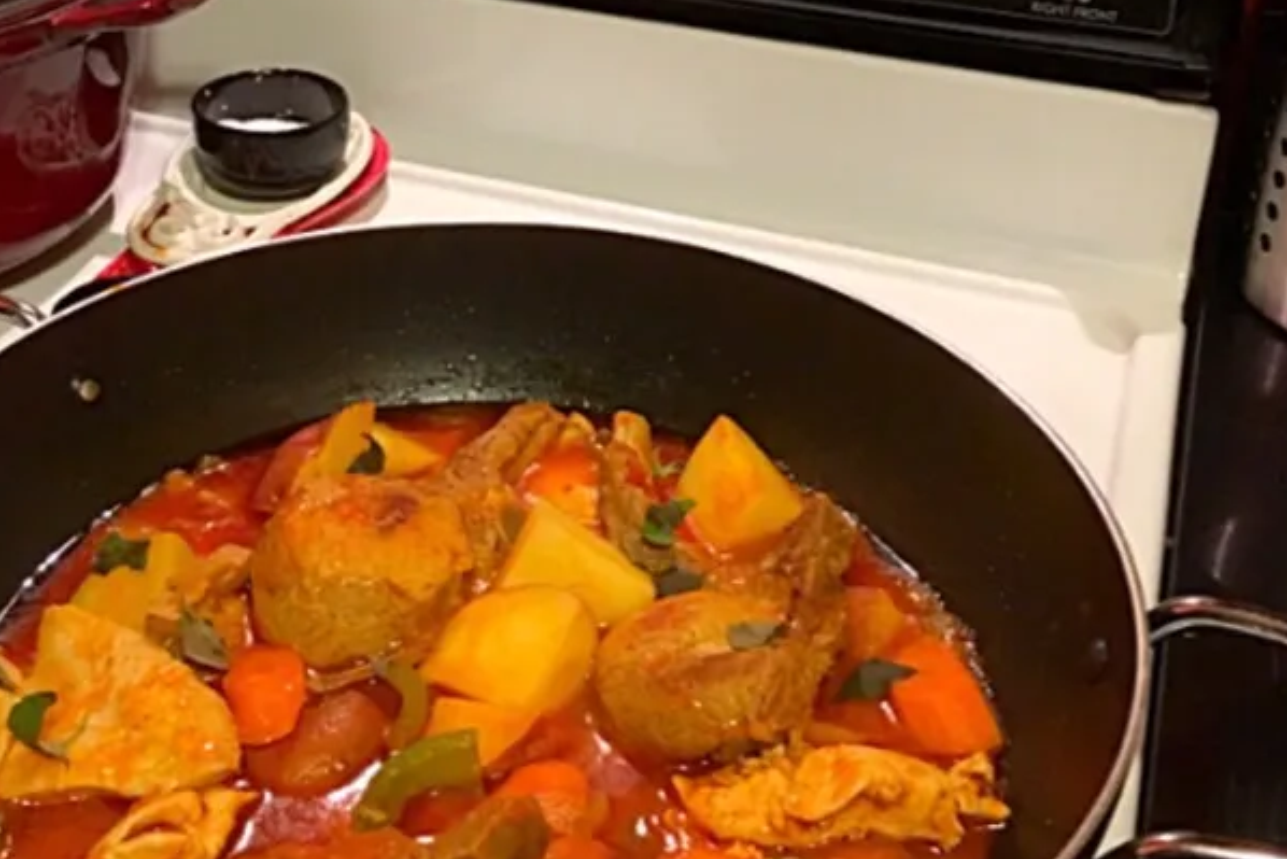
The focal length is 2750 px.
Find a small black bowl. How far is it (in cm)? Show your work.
Location: (270, 132)
Endpoints: (196, 138), (349, 125)
Size in the image = sqrt((349 - 196)^2 + (138 - 125)^2) = 154 px
Real size ≈ 7.0 cm
Distance from the camera = focal length * real size / size in the image = 2750 * 7.0 / 154 = 125.0 cm
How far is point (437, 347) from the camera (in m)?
1.218
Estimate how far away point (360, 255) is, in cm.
120.4
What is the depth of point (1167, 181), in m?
1.225
